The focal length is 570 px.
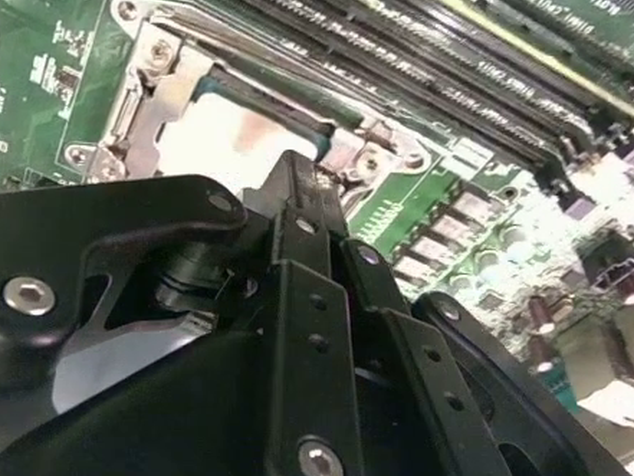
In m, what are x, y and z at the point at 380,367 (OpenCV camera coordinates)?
(0.011, 0.022, 0.100)

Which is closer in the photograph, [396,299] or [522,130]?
[396,299]

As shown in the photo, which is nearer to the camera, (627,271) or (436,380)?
(436,380)

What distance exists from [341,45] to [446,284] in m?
0.099

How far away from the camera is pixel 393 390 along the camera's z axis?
93mm

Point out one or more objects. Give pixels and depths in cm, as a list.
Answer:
- cpu [227, 133]: 16.8 cm

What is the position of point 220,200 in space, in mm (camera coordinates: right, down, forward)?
(-19, -7, 112)

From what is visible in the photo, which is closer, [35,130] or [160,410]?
[160,410]

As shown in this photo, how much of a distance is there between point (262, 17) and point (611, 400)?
0.547 feet

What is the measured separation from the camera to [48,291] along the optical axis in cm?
7.1

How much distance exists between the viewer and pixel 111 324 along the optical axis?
99mm

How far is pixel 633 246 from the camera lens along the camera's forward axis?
0.630 feet

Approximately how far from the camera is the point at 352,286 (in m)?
0.115

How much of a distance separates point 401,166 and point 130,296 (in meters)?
0.102

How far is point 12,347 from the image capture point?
0.063 m

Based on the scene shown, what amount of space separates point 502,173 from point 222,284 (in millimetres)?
105

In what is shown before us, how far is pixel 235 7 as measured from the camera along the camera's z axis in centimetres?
14.8

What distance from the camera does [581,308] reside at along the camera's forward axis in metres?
0.215
